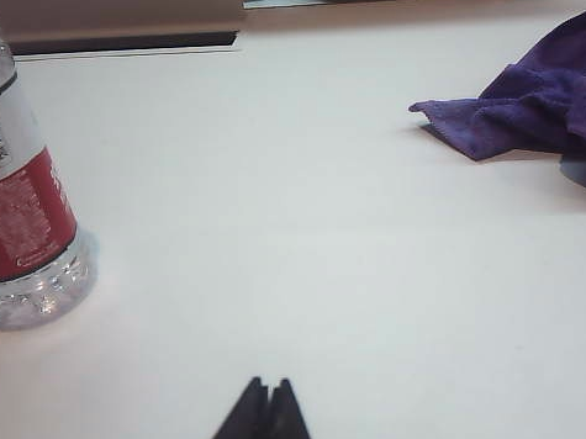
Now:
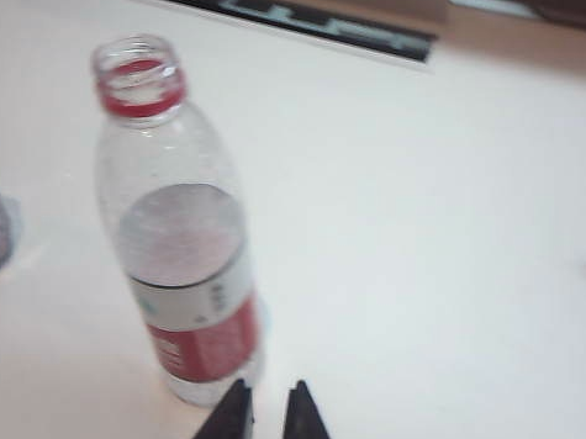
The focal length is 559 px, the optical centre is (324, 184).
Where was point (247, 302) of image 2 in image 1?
[40, 161]
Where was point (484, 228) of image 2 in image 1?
[304, 131]
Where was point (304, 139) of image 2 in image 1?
[119, 117]
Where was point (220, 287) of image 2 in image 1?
out of view
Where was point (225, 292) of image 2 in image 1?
[2, 133]
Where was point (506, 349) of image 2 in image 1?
[340, 199]
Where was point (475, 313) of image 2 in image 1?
[307, 185]
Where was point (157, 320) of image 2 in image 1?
out of view
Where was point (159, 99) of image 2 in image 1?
out of view
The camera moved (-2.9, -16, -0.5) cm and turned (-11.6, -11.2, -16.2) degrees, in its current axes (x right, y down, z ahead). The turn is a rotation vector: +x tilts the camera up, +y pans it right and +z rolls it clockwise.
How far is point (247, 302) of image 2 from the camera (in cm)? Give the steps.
Same point in image 1: (40, 161)
Lens distortion: small
With the camera's turn undone = (40, 161) rotated by (11.6, 11.2, 16.2) degrees = (189, -10)
Disparity in y = -10 - 302 = -312 px
Pixels from centre = -10 - 184 = -194 px
Depth = (focal length * move down - pixels from centre * move ahead) / disparity = (559 * (-16) - (-194) * (-0.5)) / (-312) = (-8944 - 97) / (-312) = -9041 / (-312) = 29.0 cm
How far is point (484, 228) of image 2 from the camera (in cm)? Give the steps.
Same point in image 1: (304, 131)
Lens distortion: small
With the camera's turn undone = (304, 131) rotated by (11.6, 11.2, 16.2) degrees = (448, 25)
Disparity in y = 25 - 228 = -203 px
Pixels from centre = 25 - 184 = -159 px
Depth = (focal length * move down - pixels from centre * move ahead) / disparity = (559 * (-16) - (-159) * (-0.5)) / (-203) = (-8944 - 79.5) / (-203) = -9023.5 / (-203) = 44.5 cm
